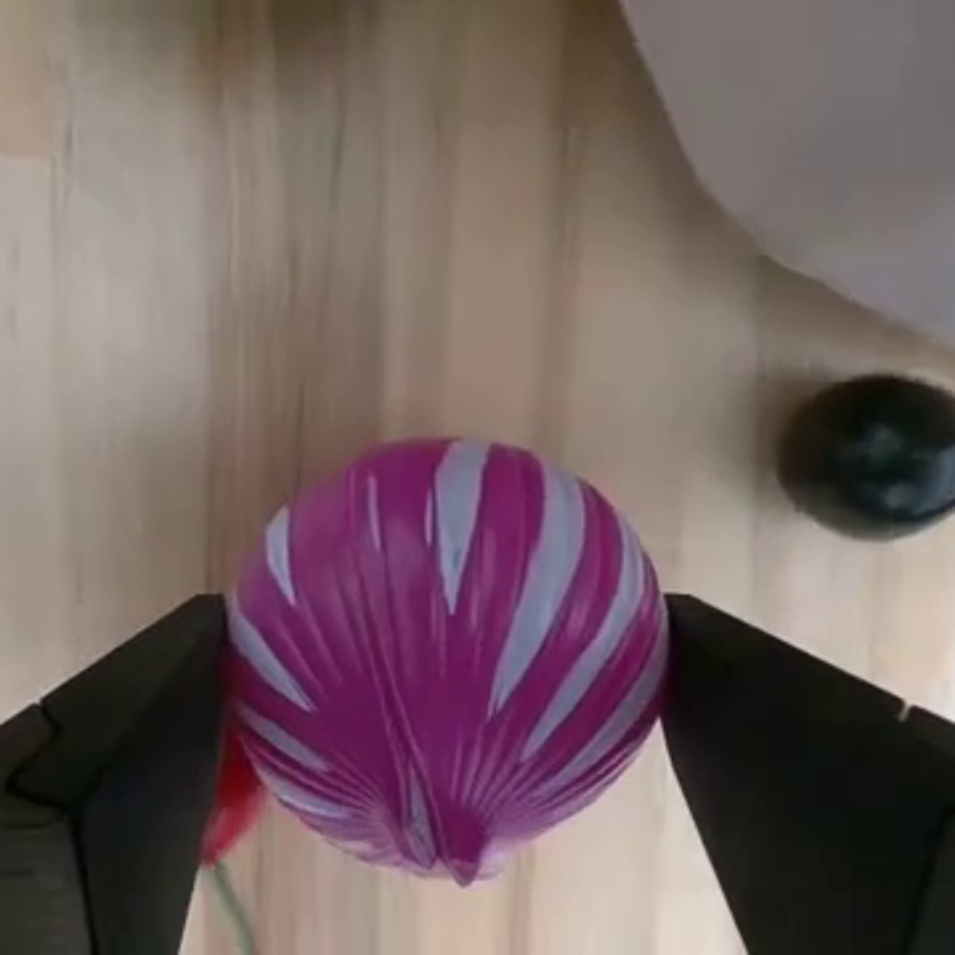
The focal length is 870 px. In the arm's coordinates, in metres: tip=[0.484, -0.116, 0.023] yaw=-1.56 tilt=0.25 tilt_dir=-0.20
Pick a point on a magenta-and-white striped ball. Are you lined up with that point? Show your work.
Magenta-and-white striped ball: at (446, 600)
Spot straight below the gripper: (466, 631)
Offset right in the picture ≈ -0.005 m
Offset up in the picture ≈ 0.009 m
Picture right, in the arm's axes = (cos(yaw), sin(yaw)) = (cos(-1.56), sin(-1.56)) = (0.011, -1.000)
Picture up, in the arm's axes = (-sin(yaw), cos(yaw)) = (1.000, 0.011)
Move = offset right · picture right + offset up · picture up = -0.005 · (0.011, -1.000) + 0.009 · (1.000, 0.011) = (0.009, 0.005) m
Target = tip + move = (0.484, -0.116) + (0.009, 0.005) = (0.493, -0.111) m
Distance to move = √(0.009² + 0.005²) = 0.010 m
Lined up (within 0.02 m)? 0.010 < 0.02, so yes
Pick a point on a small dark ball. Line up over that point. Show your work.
Small dark ball: at (882, 449)
Spot straight below the gripper: (466, 631)
Offset right in the picture ≈ 0.058 m
Offset up in the picture ≈ 0.022 m
Picture right, in the arm's axes = (cos(yaw), sin(yaw)) = (cos(-1.56), sin(-1.56)) = (0.011, -1.000)
Picture up, in the arm's axes = (-sin(yaw), cos(yaw)) = (1.000, 0.011)
Move = offset right · picture right + offset up · picture up = 0.058 · (0.011, -1.000) + 0.022 · (1.000, 0.011) = (0.023, -0.058) m
Target = tip + move = (0.484, -0.116) + (0.023, -0.058) = (0.507, -0.174) m
Distance to move = √(0.023² + (-0.058)²) = 0.062 m
Lined up before the move (within 0.02 m)? 0.062 ≥ 0.02, so no
